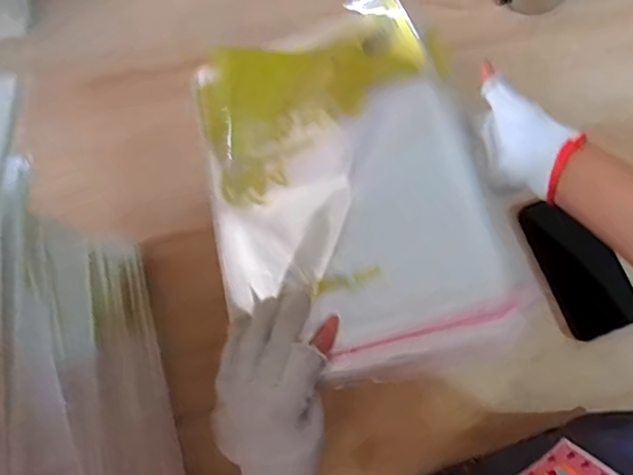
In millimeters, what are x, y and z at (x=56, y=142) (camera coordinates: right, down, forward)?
(-286, -106, 613)

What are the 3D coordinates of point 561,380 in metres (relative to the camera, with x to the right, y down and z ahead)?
(0.247, 0.144, 0.514)

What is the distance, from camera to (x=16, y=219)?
1.124ft

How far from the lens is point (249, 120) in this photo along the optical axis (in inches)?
19.10

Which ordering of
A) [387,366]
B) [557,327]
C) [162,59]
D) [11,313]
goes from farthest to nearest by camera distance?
[162,59] > [557,327] > [387,366] > [11,313]

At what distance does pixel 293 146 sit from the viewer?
490 millimetres

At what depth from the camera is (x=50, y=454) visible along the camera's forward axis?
1.077 feet

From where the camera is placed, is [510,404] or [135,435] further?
[510,404]

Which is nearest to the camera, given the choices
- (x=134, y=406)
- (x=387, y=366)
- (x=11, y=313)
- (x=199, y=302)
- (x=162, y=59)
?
(x=11, y=313)

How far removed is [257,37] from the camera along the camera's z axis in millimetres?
652

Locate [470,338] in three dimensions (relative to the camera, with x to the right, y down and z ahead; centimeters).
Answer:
(12.4, 8.1, 41.6)

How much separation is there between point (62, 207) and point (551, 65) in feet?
1.901

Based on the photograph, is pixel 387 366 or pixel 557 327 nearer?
pixel 387 366

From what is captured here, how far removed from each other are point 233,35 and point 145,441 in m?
0.458

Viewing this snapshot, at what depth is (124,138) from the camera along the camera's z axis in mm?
631

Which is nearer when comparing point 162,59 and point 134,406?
point 134,406

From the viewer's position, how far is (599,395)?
50.3 cm

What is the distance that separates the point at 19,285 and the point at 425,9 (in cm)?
51.4

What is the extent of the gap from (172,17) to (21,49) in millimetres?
174

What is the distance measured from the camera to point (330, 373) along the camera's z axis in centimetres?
40.1

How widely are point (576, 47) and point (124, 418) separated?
24.32 inches

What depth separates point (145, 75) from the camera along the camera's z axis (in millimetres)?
644

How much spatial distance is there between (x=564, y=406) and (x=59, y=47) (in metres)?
0.681
